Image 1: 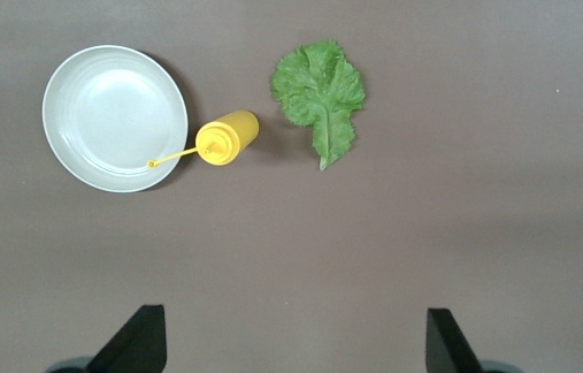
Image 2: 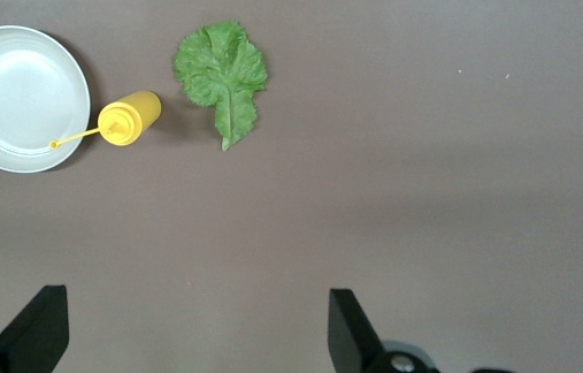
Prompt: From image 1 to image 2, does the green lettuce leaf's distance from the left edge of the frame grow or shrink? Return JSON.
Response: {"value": "shrink"}

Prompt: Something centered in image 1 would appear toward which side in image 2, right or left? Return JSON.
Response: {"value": "left"}

